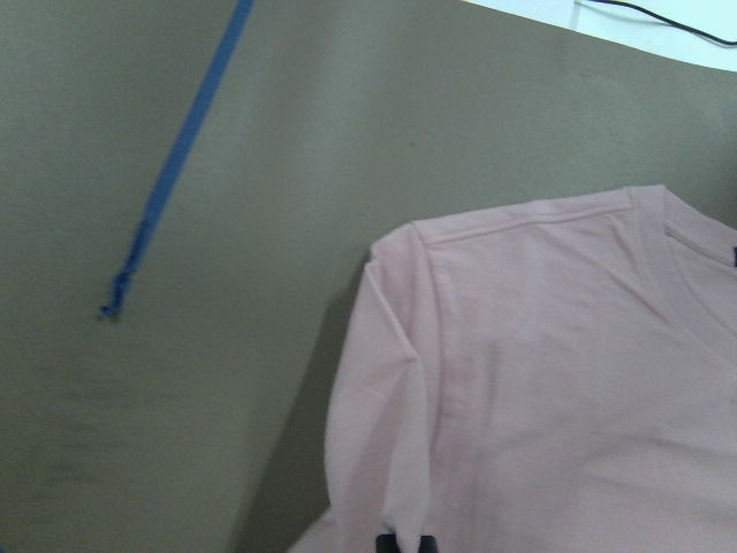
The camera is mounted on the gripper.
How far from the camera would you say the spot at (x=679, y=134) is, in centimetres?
~33.2 centimetres
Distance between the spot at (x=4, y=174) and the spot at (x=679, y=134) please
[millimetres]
~388 millimetres
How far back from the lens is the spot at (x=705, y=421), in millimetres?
~276 millimetres
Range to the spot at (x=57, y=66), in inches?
~11.8 inches
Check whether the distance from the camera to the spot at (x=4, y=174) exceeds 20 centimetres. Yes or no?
Yes
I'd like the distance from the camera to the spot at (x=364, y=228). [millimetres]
~288 millimetres
